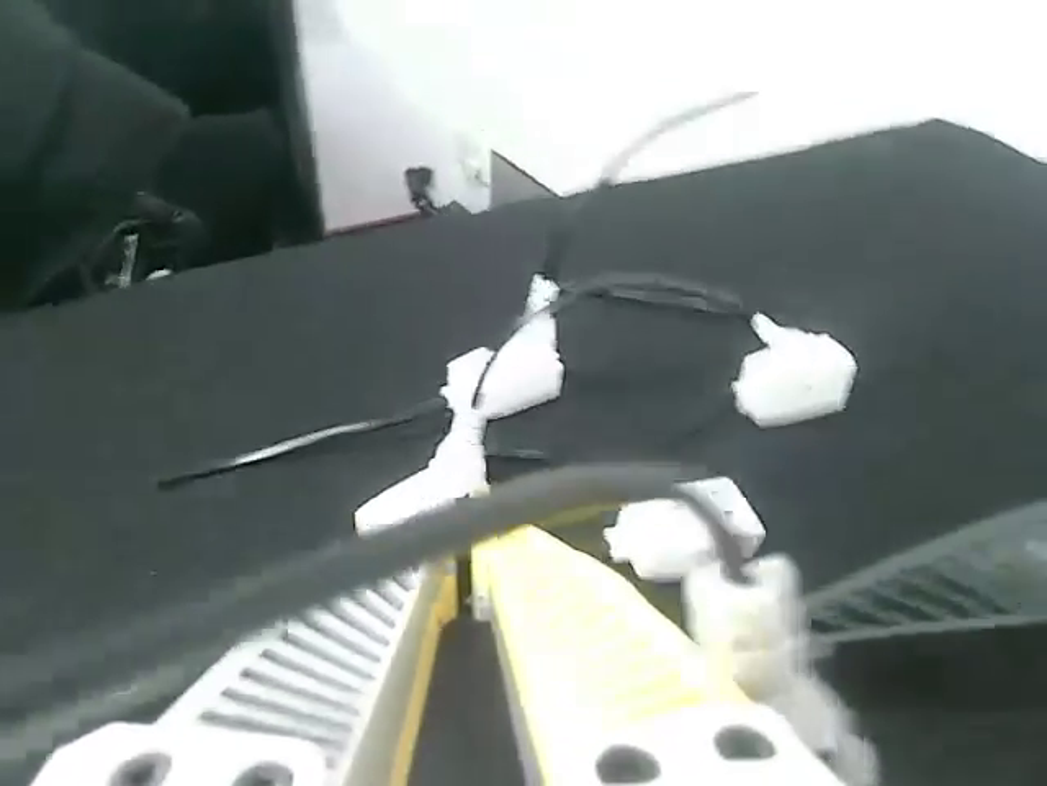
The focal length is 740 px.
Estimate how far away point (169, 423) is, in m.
0.352
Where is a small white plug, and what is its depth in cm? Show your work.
Location: (794, 380)
Edge pixels: (741, 364), (847, 396)
Size in pixels = √((847 - 741)² + (396 - 364)²) = 111 px
Actual size ≈ 5.4 cm
Depth = focal length × actual size / size in pixels = 740 × 5.4 / 111 = 36.0 cm
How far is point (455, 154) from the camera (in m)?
1.453
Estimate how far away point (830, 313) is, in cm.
41.6
